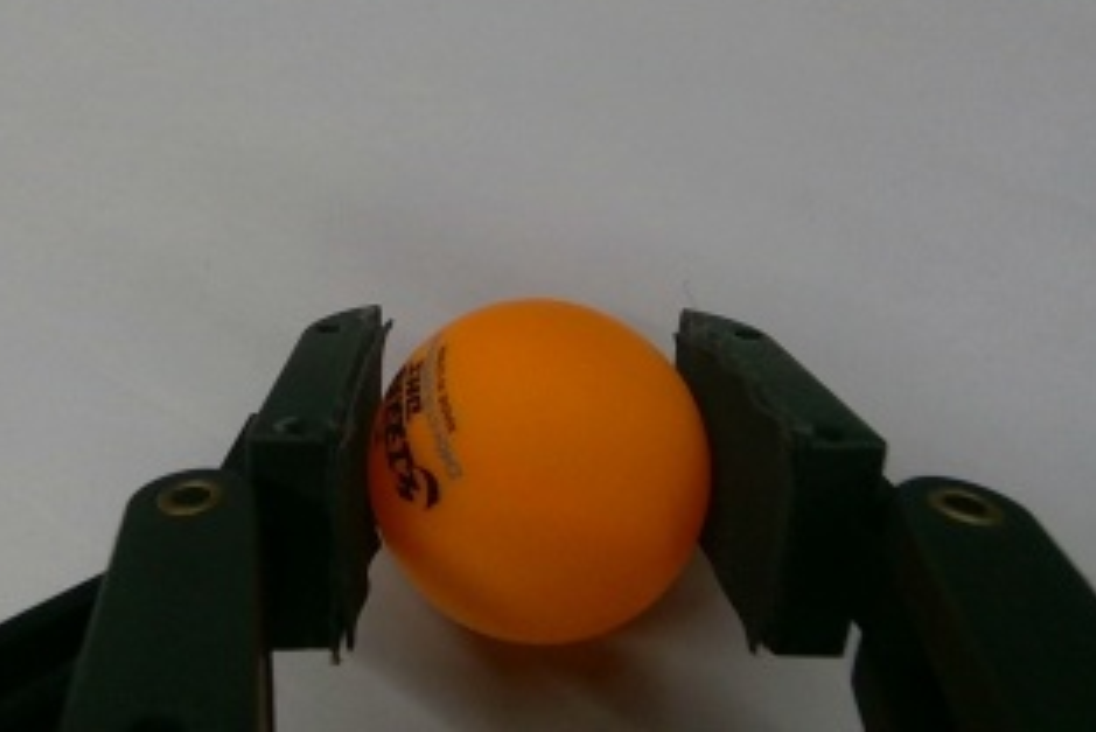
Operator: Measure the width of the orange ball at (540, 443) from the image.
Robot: Around 3.3cm
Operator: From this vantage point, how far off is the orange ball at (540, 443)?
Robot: Around 6.7cm
